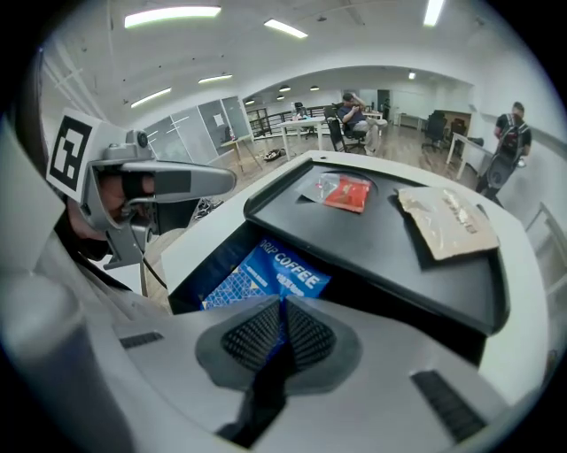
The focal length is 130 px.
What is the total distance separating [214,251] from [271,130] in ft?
19.132

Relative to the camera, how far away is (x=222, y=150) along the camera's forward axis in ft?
14.589

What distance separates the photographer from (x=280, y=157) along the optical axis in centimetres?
275.6

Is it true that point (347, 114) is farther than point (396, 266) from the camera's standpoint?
Yes

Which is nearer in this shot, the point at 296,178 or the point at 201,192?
the point at 201,192

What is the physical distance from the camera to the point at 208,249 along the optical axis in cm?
21.5

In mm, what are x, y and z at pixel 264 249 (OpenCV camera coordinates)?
(-21, 20, 132)

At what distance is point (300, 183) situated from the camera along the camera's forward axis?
156mm

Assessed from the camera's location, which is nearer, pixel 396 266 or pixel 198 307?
pixel 396 266

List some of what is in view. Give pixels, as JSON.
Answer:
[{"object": "clear-and-red packet", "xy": [341, 191]}, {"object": "blue drip-coffee packet", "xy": [265, 278]}, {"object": "tan packet", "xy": [448, 221]}]

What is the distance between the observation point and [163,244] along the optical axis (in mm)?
1595

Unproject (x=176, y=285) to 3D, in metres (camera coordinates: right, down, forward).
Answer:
(-0.175, 0.090, 0.171)

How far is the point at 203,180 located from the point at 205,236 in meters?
0.172

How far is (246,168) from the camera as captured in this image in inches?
109.00

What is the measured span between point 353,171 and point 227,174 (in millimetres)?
153

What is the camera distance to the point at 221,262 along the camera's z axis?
0.431 ft

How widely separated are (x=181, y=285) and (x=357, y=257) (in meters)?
0.153

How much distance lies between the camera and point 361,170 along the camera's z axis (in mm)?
152
